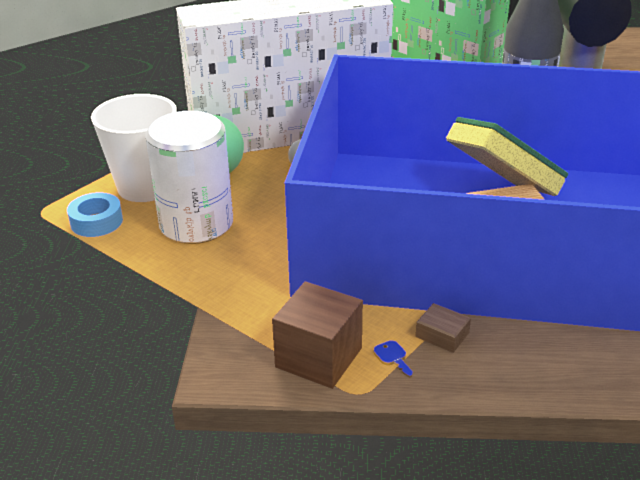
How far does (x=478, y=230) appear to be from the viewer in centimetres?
68.6

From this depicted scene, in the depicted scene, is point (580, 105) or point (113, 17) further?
point (113, 17)

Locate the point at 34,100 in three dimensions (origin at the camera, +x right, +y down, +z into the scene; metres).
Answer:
(-1.026, -0.501, 3.053)

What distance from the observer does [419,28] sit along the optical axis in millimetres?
1054

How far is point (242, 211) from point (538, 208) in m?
0.327

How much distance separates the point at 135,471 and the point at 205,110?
3.287 feet

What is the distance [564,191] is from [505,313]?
0.219m

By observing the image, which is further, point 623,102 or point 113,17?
point 113,17

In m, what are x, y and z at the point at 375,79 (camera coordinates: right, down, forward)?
(0.059, -0.170, 0.902)

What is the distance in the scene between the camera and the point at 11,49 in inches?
135.21

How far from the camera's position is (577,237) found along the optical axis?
26.52 inches

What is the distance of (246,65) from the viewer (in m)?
0.913

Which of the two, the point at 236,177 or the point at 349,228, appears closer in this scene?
the point at 349,228

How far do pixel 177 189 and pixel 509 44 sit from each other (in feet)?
1.269

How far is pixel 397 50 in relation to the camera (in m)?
1.094

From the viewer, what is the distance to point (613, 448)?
1.722m

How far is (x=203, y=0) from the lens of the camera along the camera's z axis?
152.01 inches
